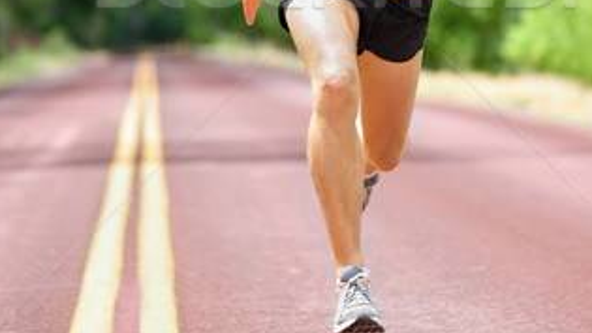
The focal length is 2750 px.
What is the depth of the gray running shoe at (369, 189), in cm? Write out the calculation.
Edges: (377, 173), (361, 211)
Real span across the line of sight ≈ 16.7 cm
Span in pixels = sqrt((377 - 361)^2 + (211 - 173)^2) = 41 px
Distance = focal length * real span / span in pixels = 2750 * 16.7 / 41 = 1120.1 cm
